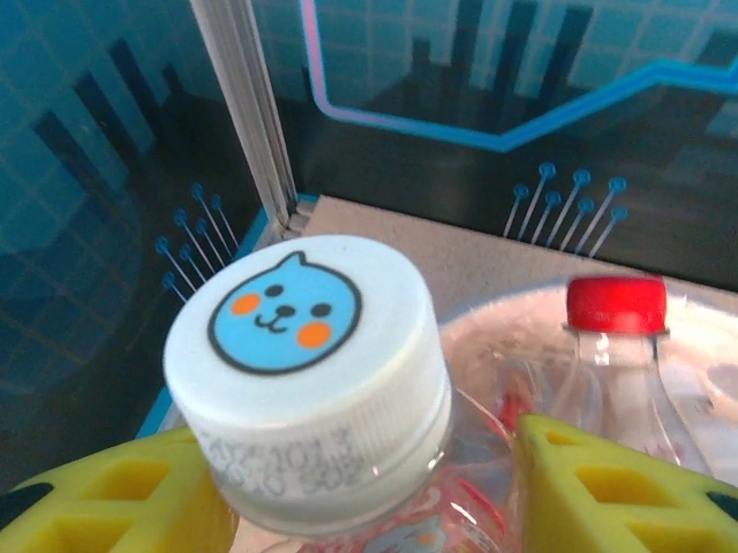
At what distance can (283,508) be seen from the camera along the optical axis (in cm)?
6.5

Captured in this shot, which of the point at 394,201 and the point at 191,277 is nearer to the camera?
the point at 191,277

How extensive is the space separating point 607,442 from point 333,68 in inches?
18.34

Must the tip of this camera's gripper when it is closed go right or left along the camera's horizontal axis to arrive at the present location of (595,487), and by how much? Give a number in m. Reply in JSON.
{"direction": "right", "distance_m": 0.034}

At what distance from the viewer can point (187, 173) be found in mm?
459

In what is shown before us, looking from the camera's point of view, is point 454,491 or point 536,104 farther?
point 536,104

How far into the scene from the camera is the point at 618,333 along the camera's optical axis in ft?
0.484

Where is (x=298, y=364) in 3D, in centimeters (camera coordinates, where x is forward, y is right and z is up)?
(6.0, -0.9, -1.2)

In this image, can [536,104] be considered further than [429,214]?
No

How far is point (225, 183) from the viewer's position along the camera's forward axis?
0.535m

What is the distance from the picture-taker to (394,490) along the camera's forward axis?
6.9 centimetres

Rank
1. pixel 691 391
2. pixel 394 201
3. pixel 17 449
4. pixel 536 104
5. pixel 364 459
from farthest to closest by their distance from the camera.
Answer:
pixel 394 201 → pixel 536 104 → pixel 17 449 → pixel 691 391 → pixel 364 459

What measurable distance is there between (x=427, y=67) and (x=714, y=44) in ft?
0.750

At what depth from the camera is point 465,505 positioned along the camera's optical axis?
0.262 feet

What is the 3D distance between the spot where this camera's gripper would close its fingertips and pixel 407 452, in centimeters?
2.7

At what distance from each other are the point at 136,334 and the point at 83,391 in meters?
0.071

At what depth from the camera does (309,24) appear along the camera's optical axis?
0.430 m

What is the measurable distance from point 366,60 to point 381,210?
219 mm

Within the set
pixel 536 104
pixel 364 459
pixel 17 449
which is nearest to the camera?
pixel 364 459

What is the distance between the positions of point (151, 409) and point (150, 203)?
0.236 metres

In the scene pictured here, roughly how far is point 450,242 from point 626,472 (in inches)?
21.03

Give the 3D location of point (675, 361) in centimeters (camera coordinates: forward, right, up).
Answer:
(22.8, 15.7, -4.4)

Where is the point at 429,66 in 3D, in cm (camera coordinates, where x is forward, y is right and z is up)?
(43.0, 5.8, 20.2)

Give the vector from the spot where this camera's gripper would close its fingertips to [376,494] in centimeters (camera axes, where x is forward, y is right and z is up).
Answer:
(-2.6, 0.0, 0.1)

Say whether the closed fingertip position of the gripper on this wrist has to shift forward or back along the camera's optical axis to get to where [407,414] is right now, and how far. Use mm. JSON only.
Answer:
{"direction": "back", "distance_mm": 28}

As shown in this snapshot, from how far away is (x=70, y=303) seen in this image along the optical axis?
1.167 ft

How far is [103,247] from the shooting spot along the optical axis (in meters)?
0.374
